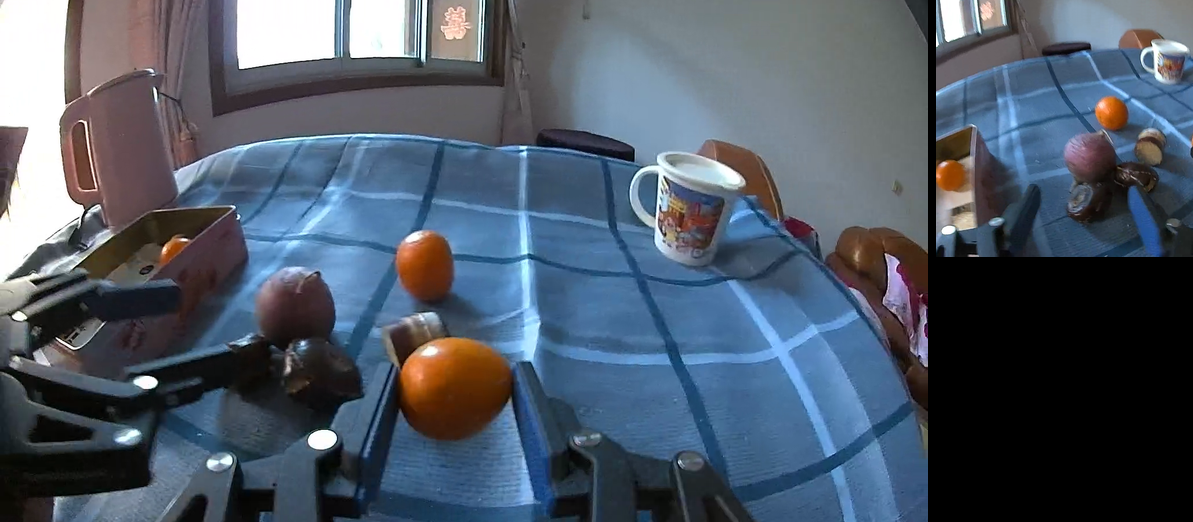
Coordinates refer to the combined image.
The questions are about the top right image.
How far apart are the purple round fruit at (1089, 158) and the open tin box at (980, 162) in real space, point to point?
11.5 centimetres
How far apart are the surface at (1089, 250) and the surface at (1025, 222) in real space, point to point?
7.0 centimetres
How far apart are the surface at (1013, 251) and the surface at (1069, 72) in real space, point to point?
37.9 centimetres
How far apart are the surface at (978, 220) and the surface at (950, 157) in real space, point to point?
16.0 centimetres
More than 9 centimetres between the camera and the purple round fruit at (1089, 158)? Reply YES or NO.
YES
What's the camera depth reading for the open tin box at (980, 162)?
16.8 centimetres
